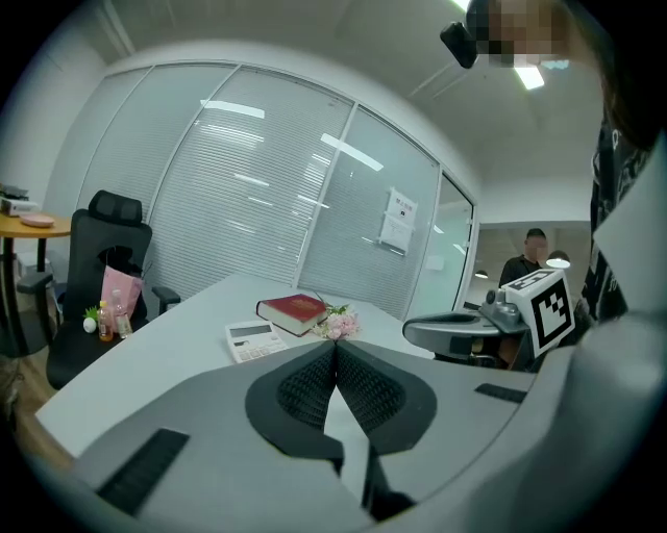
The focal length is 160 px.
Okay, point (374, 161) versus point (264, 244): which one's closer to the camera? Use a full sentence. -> In the depth comparison of point (374, 161) and point (264, 244), the closer one is point (264, 244).
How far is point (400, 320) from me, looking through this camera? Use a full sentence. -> The camera is separated from point (400, 320) by 57.8 in.
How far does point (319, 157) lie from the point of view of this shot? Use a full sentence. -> Along the camera's viewing axis, point (319, 157) is 40.5 in out.
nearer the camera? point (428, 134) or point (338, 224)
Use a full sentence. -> Weighing point (428, 134) against point (338, 224) for camera distance, the nearer is point (338, 224).
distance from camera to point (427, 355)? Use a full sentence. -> As far as I can tell, point (427, 355) is 19.9 in from the camera.
